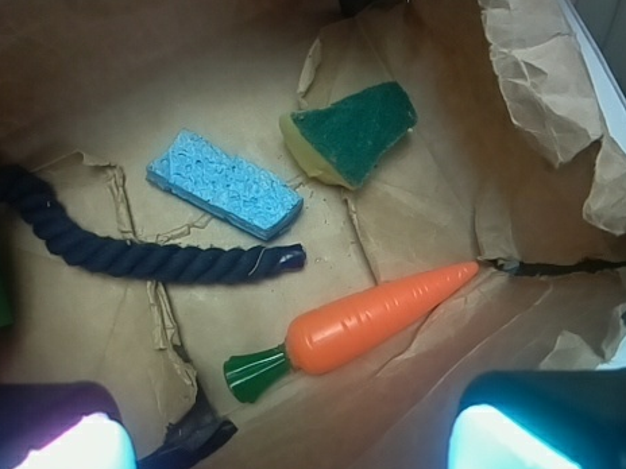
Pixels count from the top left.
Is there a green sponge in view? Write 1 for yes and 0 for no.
1
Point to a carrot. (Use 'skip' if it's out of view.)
371,320
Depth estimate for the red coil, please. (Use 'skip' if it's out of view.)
skip
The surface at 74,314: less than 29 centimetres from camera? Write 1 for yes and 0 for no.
1
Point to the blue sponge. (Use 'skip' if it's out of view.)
225,181
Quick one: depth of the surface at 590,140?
Around 13.4 centimetres.
